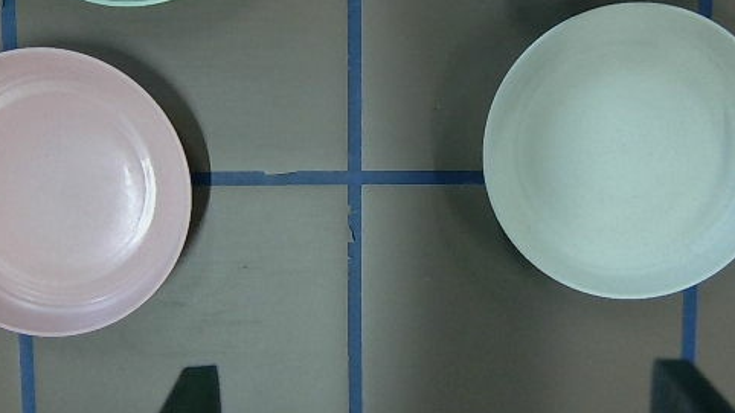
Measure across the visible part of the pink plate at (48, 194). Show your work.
True size ≈ 20.5 cm
Edge pixels: (46, 49), (46, 334)
Size in pixels = 334 − 49 = 285 px
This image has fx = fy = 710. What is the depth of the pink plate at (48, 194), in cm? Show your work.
Depth = focal length × true size ÷ size in pixels = 710 × 20.5 ÷ 285 = 51.1 cm
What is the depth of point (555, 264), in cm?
48.6
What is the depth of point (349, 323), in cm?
51.6
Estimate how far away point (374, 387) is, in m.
0.52
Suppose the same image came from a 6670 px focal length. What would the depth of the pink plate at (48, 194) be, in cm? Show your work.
Depth = focal length × true size ÷ size in pixels = 6670 × 20.5 ÷ 285 = 479.8 cm
